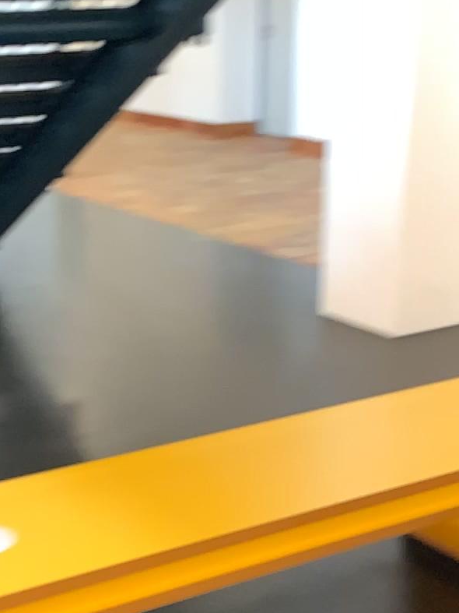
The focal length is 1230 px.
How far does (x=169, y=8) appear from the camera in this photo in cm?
472

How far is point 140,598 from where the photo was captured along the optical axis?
8.15 feet

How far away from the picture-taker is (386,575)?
11.1ft

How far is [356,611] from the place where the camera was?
316 cm

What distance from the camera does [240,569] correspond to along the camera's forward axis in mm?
2580

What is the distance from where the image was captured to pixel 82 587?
7.92 ft
